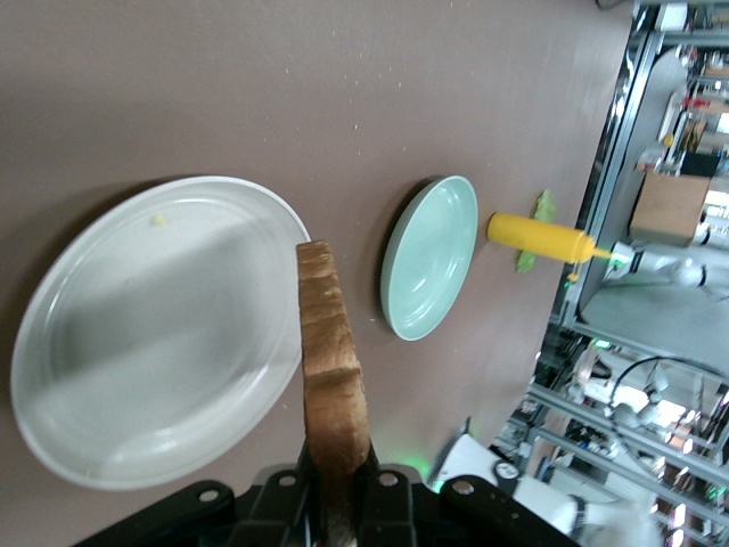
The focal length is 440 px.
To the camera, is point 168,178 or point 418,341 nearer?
point 168,178

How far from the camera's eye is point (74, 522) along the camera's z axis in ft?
0.902

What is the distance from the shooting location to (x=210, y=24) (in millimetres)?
250

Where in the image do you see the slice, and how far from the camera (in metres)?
(333,377), 0.125 metres

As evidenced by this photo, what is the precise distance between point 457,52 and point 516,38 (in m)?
0.175

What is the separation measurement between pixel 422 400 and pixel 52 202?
2.020 feet

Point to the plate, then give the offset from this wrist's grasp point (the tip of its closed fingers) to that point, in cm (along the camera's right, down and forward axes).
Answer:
(149, 343), offset (-12.8, -2.1, 11.3)

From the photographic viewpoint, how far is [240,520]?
100 mm

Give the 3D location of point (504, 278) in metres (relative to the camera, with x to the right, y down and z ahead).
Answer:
(0.280, 0.001, 0.910)

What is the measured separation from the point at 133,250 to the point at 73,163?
0.054m

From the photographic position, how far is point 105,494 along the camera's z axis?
0.288 meters

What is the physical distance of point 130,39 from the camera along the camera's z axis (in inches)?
8.62

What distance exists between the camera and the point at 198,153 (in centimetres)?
26.9

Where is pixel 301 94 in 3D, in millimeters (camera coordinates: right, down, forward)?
(-49, -134, 321)

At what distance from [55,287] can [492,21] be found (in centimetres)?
53.7

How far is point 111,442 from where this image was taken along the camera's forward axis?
0.885ft

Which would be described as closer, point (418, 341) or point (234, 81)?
point (234, 81)

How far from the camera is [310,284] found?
6.53 inches
